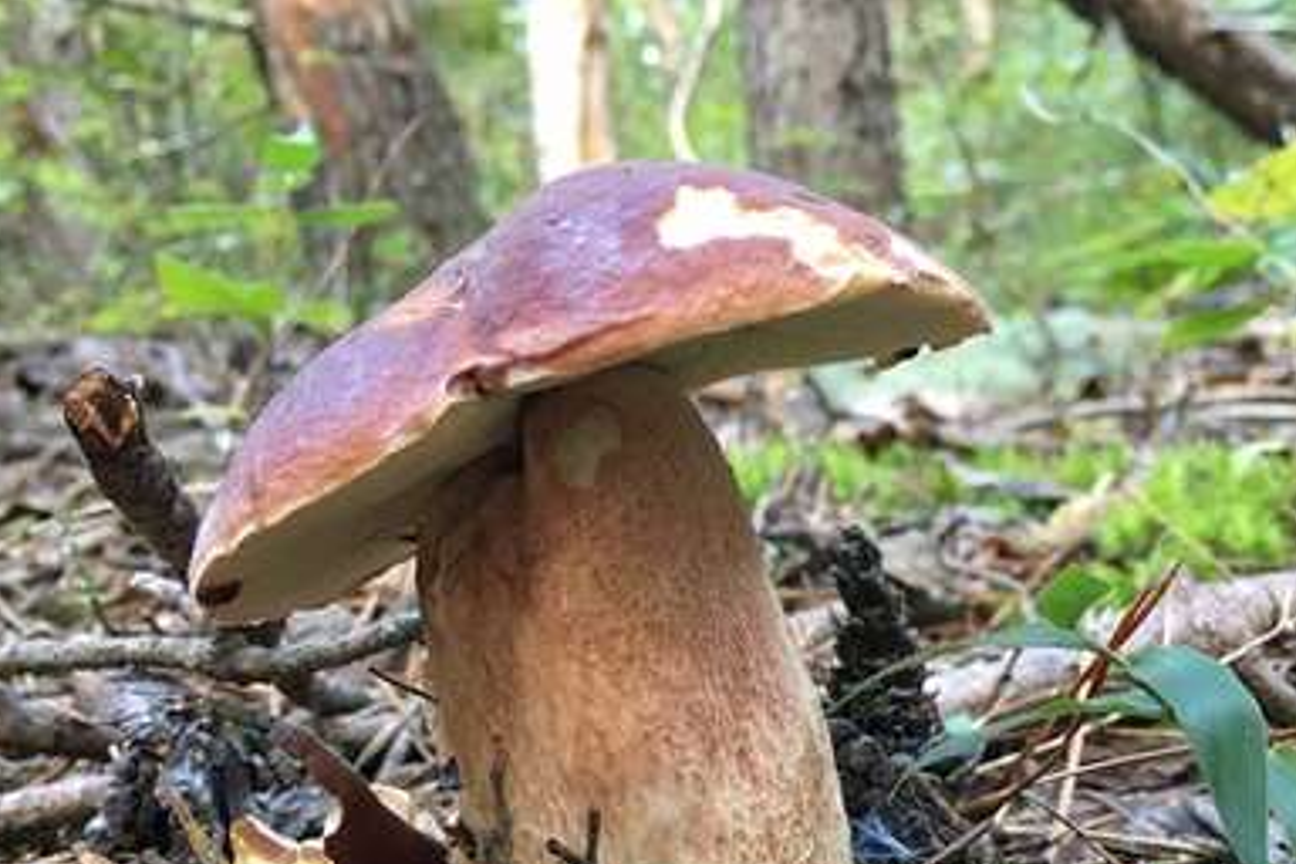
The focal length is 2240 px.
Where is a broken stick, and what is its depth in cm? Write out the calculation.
Position in the image: (129, 464)
Edge pixels: (82, 372), (187, 575)
Apparent size = √((187 − 82)² + (575 − 372)²) = 229 px
Real size ≈ 3.7 cm
Distance from the camera = focal length × real size ÷ apparent size = 2240 × 3.7 ÷ 229 = 36.2 cm
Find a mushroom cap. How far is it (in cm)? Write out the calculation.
Position in the image: (548, 332)
Edge pixels: (204, 521), (865, 217)
Apparent size = √((865 − 204)² + (521 − 217)²) = 728 px
Real size ≈ 9.6 cm
Distance from the camera = focal length × real size ÷ apparent size = 2240 × 9.6 ÷ 728 = 29.5 cm
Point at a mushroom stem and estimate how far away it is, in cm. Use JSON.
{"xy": [636, 666], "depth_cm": 32.1}
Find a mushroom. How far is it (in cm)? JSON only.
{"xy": [592, 521], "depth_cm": 32.2}
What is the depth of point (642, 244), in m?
0.289
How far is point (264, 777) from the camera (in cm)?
37.7
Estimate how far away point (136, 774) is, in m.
0.382
